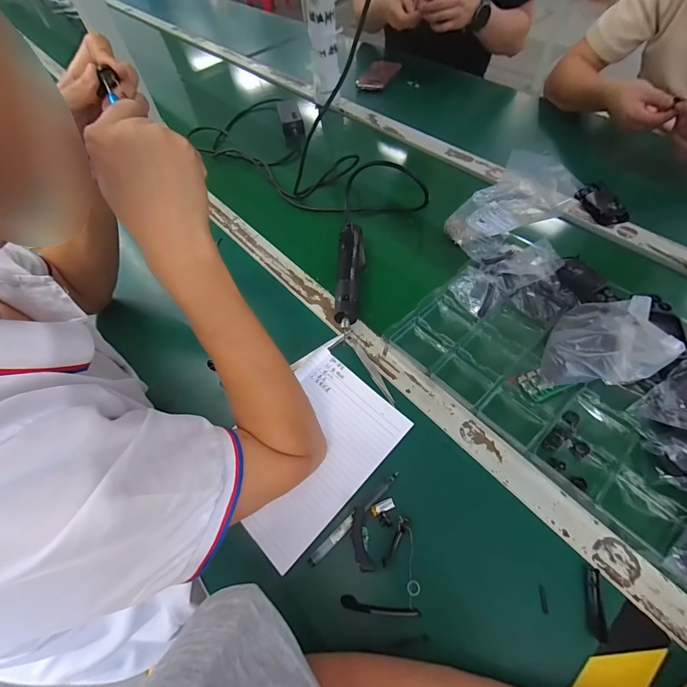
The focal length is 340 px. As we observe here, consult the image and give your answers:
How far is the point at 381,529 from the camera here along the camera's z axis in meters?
0.357

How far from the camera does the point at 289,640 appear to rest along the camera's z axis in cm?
23.3

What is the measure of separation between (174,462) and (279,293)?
1.217 ft

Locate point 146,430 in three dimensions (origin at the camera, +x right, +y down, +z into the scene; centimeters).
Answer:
(-12.9, 5.7, 22.5)

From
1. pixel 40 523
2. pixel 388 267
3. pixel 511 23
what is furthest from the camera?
pixel 511 23

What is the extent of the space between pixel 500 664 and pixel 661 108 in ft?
2.781

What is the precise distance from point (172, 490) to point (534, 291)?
0.521 meters

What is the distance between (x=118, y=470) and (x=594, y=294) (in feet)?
1.862

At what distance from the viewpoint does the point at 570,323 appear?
429mm

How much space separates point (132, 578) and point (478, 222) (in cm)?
59.5

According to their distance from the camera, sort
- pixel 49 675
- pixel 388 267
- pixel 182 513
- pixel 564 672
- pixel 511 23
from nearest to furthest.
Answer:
pixel 182 513 < pixel 564 672 < pixel 49 675 < pixel 388 267 < pixel 511 23

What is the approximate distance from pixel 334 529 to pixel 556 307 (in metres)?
0.424

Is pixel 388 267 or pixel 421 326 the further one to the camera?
pixel 388 267

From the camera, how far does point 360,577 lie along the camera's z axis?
0.336m

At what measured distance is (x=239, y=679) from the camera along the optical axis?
0.187 metres

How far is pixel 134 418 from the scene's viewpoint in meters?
0.225

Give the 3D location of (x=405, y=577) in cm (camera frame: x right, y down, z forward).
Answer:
(6.0, 23.0, 33.7)

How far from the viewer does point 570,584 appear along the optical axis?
0.322 m

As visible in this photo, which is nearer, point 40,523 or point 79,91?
point 40,523

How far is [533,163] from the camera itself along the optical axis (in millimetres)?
508

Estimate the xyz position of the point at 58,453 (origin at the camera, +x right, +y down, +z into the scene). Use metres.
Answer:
(-0.148, 0.057, 0.178)

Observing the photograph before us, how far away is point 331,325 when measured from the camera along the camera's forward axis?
1.670 ft

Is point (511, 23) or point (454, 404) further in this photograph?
point (511, 23)
